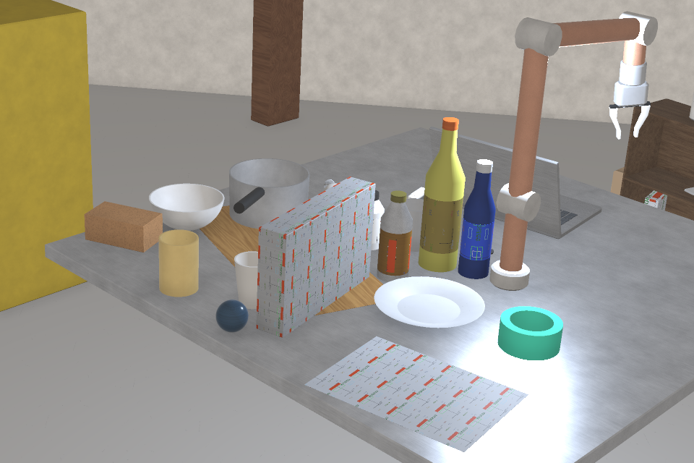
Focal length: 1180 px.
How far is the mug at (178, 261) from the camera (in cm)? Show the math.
True size ≈ 12.6 cm
Endpoints: (178, 229), (178, 296)
Size in the image = 296 − 229 = 67 px
Depth = focal length × true size / size in the image = 1180 × 12.6 / 67 = 221.9 cm
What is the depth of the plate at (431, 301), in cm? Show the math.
True size ≈ 20.1 cm
Endpoints: (374, 297), (484, 306)
Size in the image = √((484 − 374)² + (306 − 297)²) = 110 px
Depth = focal length × true size / size in the image = 1180 × 20.1 / 110 = 215.6 cm
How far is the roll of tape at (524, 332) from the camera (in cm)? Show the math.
True size ≈ 10.6 cm
Endpoints: (498, 329), (561, 337)
Size in the image = √((561 − 498)² + (337 − 329)²) = 64 px
Depth = focal length × true size / size in the image = 1180 × 10.6 / 64 = 195.4 cm
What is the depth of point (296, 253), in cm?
200.8
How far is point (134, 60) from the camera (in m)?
5.503
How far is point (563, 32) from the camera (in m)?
2.114
